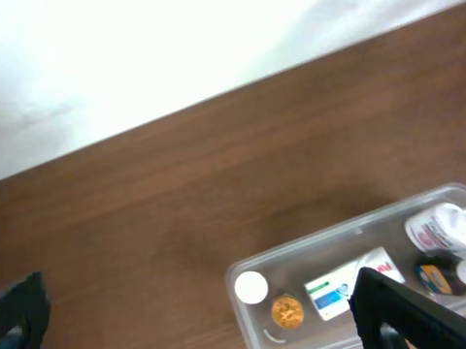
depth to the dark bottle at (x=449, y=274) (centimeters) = 36.9
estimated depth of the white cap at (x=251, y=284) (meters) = 0.364
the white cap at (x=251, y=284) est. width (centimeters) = 3.7
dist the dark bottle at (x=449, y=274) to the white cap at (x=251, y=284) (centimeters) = 23.6
